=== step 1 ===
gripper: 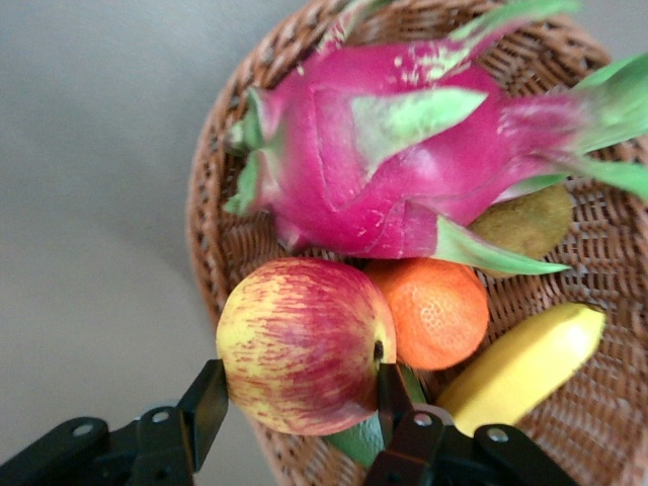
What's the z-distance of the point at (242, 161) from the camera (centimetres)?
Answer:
19.0 cm.
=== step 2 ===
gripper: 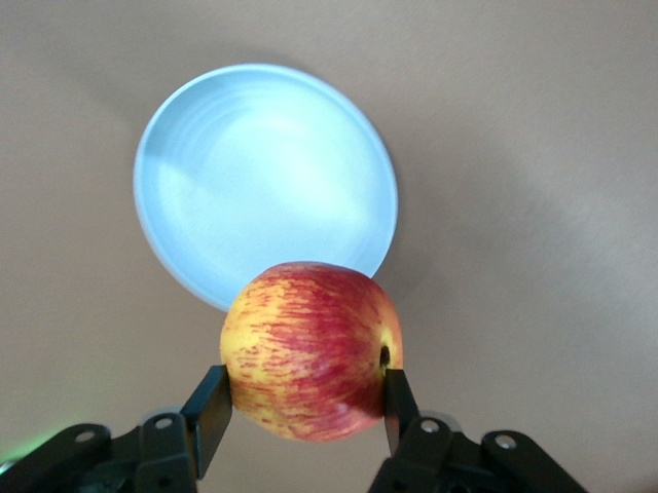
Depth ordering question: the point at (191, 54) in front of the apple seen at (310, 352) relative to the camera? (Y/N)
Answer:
N.
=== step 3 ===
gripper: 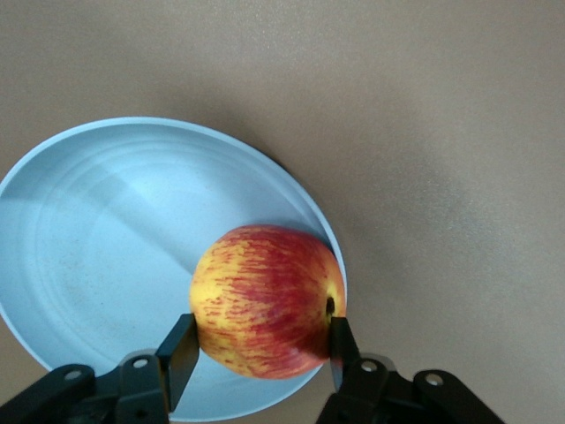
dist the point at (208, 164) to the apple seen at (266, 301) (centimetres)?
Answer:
8.0 cm.
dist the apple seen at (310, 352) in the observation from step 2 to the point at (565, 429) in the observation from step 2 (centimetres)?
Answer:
38.3 cm.
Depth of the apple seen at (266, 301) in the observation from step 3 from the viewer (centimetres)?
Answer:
13.3 cm.
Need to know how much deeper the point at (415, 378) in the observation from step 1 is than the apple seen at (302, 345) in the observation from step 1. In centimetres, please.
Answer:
12.3 cm.
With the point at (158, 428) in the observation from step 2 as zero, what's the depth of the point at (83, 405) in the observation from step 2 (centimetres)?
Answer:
34.5 cm.
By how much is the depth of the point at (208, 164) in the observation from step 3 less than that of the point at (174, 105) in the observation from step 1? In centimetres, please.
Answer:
6.6 cm.
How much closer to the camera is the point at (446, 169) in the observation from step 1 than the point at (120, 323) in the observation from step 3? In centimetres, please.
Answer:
7.4 cm.
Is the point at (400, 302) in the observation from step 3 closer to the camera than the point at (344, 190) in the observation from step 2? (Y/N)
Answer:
Y.
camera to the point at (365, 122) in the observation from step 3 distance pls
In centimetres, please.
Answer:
17.8 cm.
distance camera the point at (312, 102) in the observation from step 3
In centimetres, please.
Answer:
17.5 cm.
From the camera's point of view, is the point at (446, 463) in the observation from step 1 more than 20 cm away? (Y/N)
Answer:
N.
